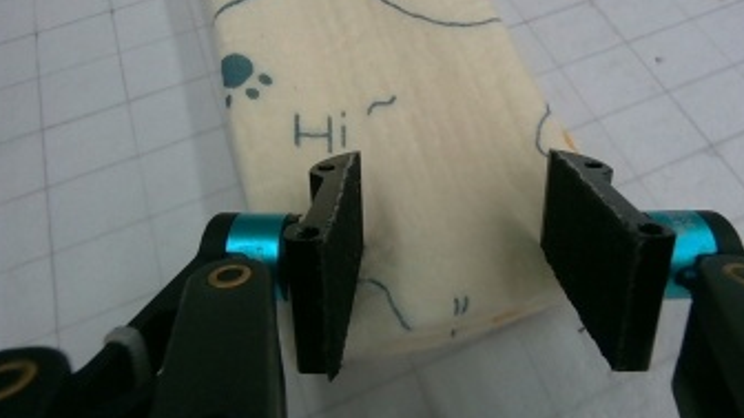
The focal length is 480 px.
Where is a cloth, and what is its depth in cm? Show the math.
Pixel: (370, 63)
Edges: (232, 144), (532, 82)
Size in the image = sqrt((532 - 232)^2 + (144 - 82)^2) = 306 px
Actual size ≈ 7.7 cm
Depth = focal length * actual size / size in the image = 480 * 7.7 / 306 = 12.1 cm
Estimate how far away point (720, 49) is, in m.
0.141
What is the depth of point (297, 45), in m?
0.132
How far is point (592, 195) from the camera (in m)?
0.078
